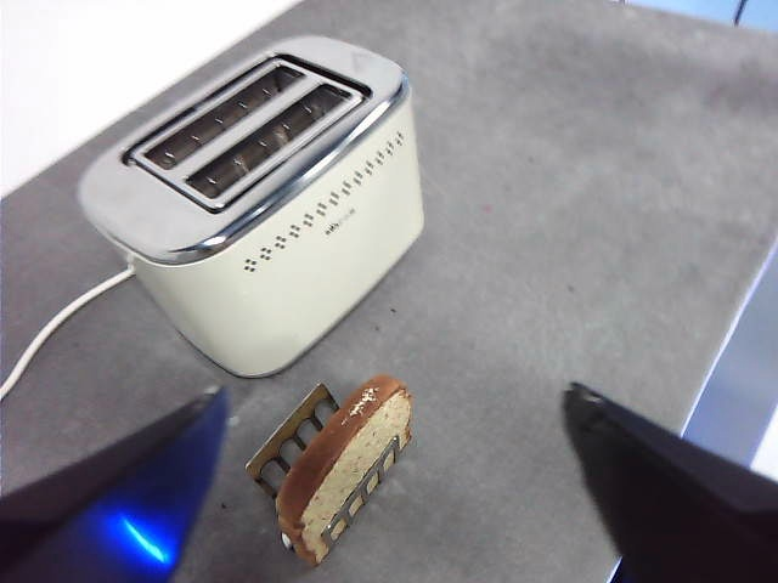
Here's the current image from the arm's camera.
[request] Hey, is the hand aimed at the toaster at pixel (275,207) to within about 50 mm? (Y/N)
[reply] N
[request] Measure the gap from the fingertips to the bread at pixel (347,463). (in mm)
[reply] Close to 202 mm.
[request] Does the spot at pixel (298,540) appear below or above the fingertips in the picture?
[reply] The spot at pixel (298,540) appears below the fingertips in the picture.
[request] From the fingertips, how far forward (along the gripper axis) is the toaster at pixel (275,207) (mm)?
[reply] 248 mm in the pointing direction.
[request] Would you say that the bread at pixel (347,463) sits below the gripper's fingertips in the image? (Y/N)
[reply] Y.
